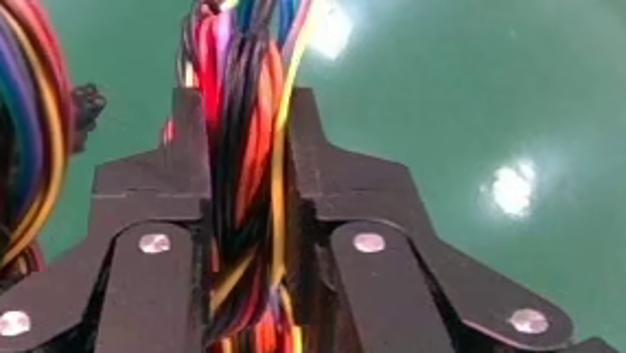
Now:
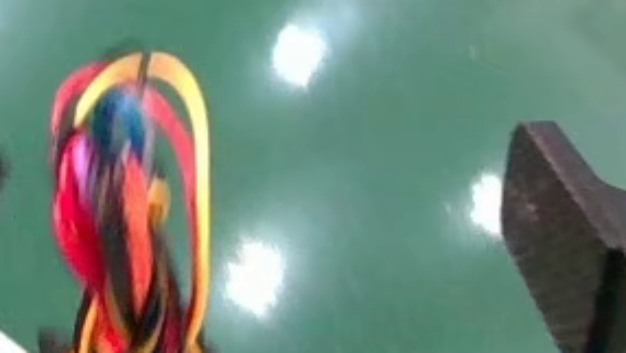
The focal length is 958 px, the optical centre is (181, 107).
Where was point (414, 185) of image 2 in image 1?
[447, 165]
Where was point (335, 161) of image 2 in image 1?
[369, 138]
